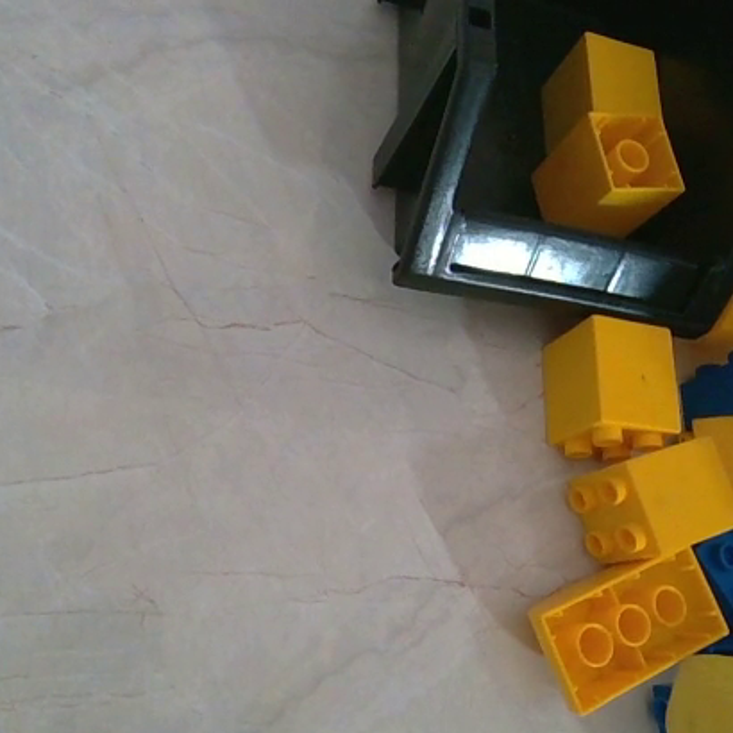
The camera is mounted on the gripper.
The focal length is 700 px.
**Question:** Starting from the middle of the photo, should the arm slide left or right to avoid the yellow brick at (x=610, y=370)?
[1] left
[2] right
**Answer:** [1]

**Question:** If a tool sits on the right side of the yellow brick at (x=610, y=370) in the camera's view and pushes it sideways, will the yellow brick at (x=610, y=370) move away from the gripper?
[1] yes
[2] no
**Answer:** [2]

